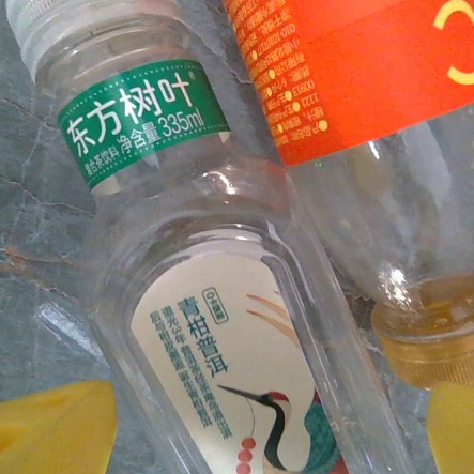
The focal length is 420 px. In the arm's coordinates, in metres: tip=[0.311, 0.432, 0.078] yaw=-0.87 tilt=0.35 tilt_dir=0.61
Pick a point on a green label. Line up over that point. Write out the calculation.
Green label: pixel (152, 107)
Spot straight below the gripper: (273, 399)
Offset right in the picture ~ -0.026 m
Offset up in the picture ~ 0.065 m
Picture right, in the arm's axes = (cos(yaw), sin(yaw)) = (cos(-0.87), sin(-0.87)) = (0.645, -0.764)
Picture up, in the arm's axes = (-sin(yaw), cos(yaw)) = (0.764, 0.645)
Move = offset right * picture right + offset up * picture up = -0.026 * (0.645, -0.764) + 0.065 * (0.764, 0.645) = (0.033, 0.062) m
New position = tip + move = (0.311, 0.432) + (0.033, 0.062) = (0.344, 0.494) m
Length of the move = sqrt(0.033**2 + 0.062**2) = 0.070 m
Lined up to begin with (within 0.02 m)? 0.070 >= 0.02, so no
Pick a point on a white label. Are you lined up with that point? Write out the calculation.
White label: pixel (214, 332)
Spot straight below the gripper: (273, 399)
Offset right in the picture ~ -0.012 m
Offset up in the picture ~ 0.017 m
Picture right, in the arm's axes = (cos(yaw), sin(yaw)) = (cos(-0.87), sin(-0.87)) = (0.645, -0.764)
Picture up, in the arm's axes = (-sin(yaw), cos(yaw)) = (0.764, 0.645)
Move = offset right * picture right + offset up * picture up = -0.012 * (0.645, -0.764) + 0.017 * (0.764, 0.645) = (0.005, 0.020) m
New position = tip + move = (0.311, 0.432) + (0.005, 0.020) = (0.316, 0.452) m
Length of the move = sqrt(0.005**2 + 0.020**2) = 0.021 m
Lined up (within 0.02 m)? 0.021 >= 0.02, so no
